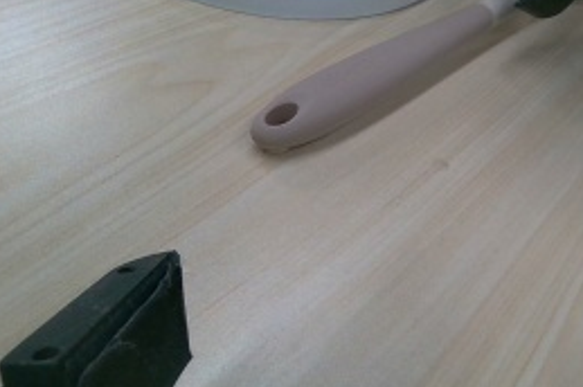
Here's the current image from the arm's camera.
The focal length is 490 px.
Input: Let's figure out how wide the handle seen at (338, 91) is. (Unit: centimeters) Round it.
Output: Maybe 2 centimeters.
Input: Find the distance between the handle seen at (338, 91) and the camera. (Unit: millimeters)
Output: Roughly 182 millimeters.
